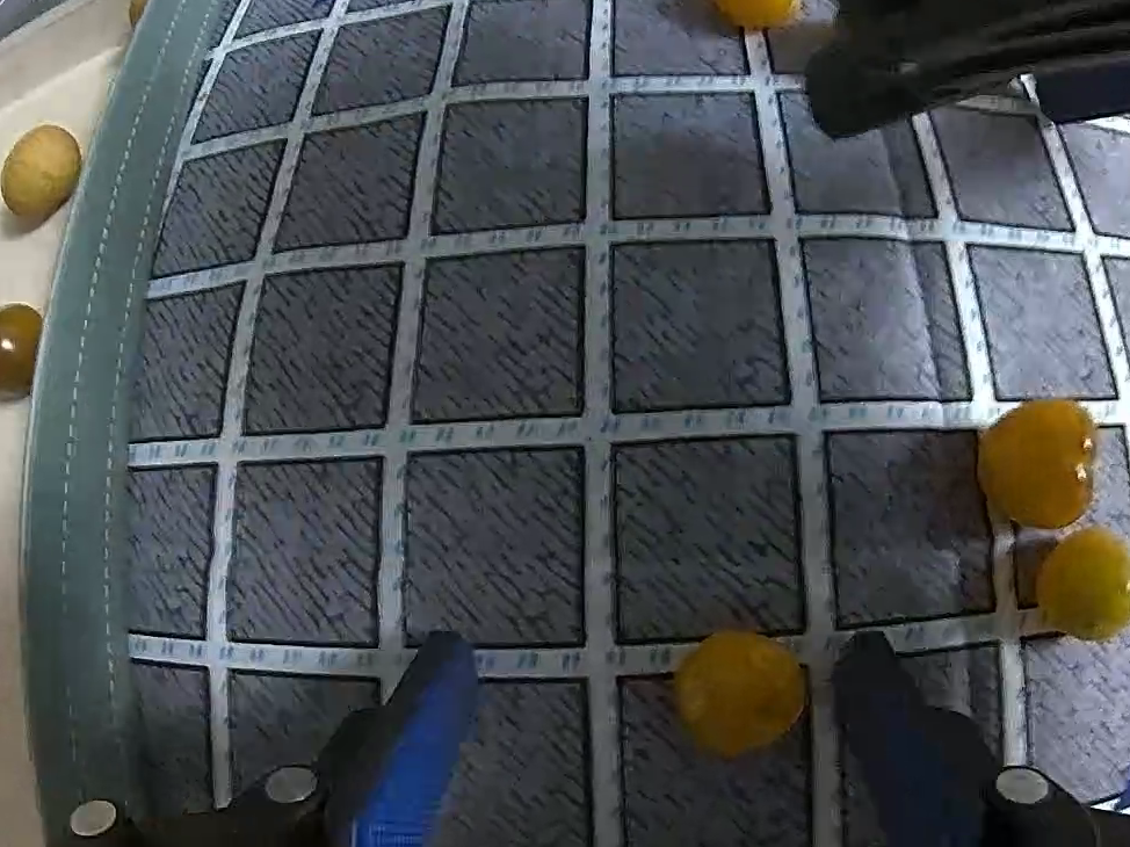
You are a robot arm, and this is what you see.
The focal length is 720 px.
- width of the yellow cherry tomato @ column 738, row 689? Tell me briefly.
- Just about 0.8 in.
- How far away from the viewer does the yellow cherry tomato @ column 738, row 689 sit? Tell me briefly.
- I'd say 4.2 in.
